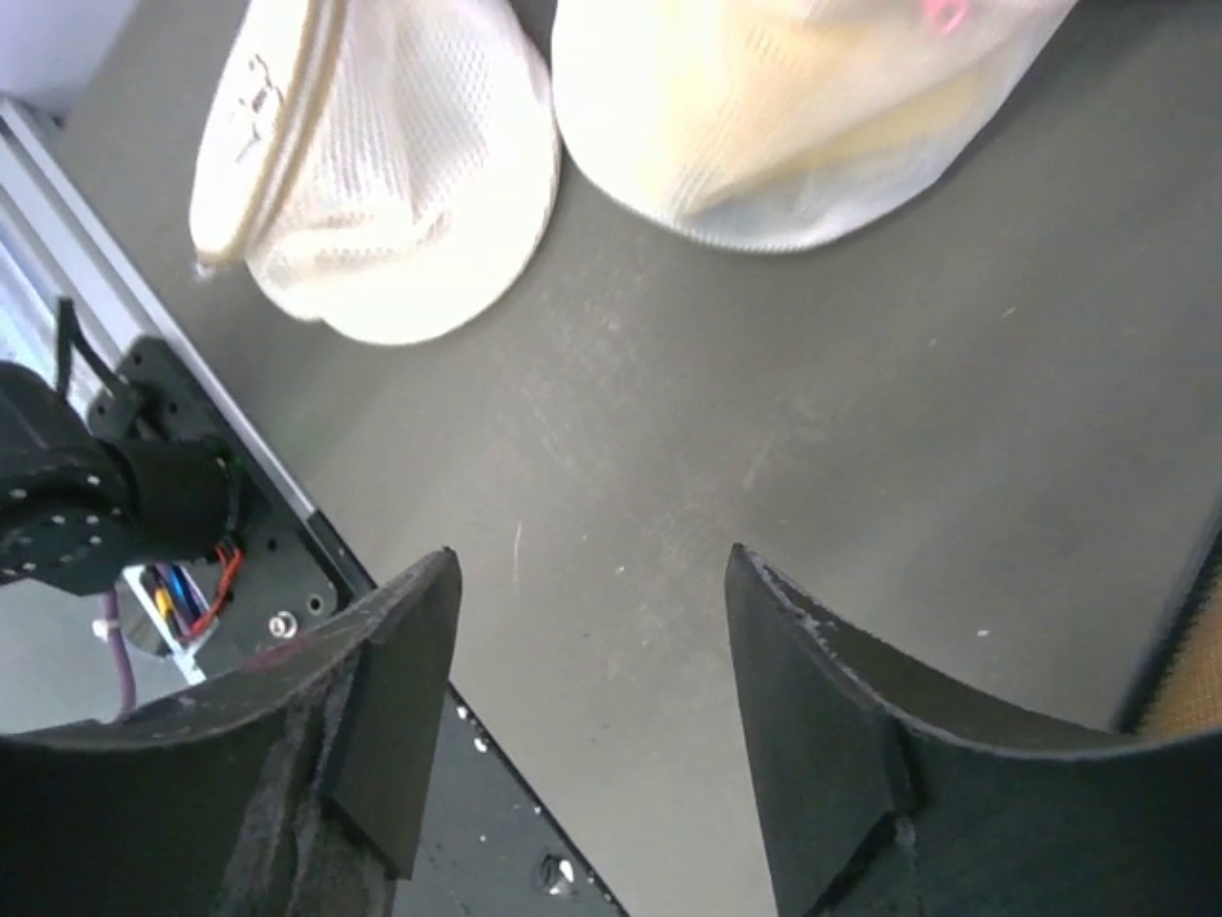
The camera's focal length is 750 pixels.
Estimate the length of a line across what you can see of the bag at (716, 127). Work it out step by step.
Actual span ≈ 14.7 cm
Endpoints: (560, 127), (984, 127)
Span in the image = 984 − 560 = 424 px
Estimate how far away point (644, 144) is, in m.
0.241
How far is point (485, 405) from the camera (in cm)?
34.8
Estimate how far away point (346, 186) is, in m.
0.309
